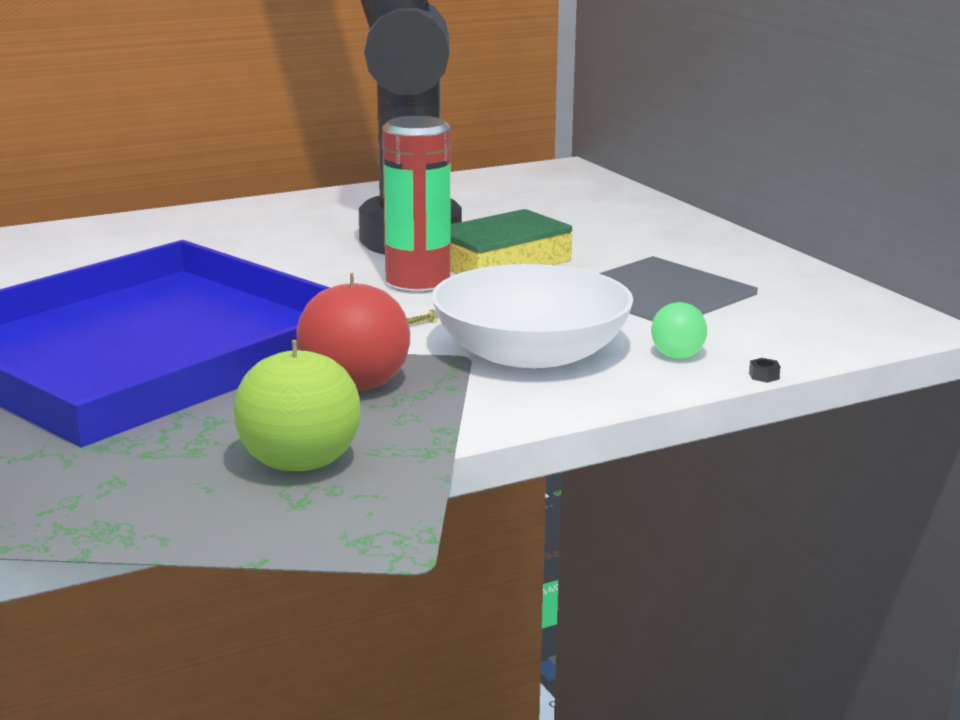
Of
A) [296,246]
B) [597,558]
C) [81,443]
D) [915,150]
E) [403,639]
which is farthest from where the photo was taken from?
[403,639]

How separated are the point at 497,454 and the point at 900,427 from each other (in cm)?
44.3

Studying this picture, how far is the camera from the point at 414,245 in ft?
3.619

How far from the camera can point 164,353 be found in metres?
0.990

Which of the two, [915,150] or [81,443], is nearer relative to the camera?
[81,443]

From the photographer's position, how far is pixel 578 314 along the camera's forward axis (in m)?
1.035

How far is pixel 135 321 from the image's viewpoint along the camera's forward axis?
3.442 ft

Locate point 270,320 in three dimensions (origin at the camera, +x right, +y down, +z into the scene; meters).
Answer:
(-0.158, -0.030, 1.053)

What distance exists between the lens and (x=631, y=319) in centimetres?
107.1

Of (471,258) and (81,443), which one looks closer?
(81,443)

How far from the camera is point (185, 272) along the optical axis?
1.156 metres

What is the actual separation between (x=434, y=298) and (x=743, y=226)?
0.426 metres

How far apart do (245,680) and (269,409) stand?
3.194ft

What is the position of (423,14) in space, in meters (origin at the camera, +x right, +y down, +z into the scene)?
(-0.046, -0.281, 1.137)

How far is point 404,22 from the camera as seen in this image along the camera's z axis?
1.138 m

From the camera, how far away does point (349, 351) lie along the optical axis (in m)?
0.897

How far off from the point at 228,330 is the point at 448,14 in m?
0.608
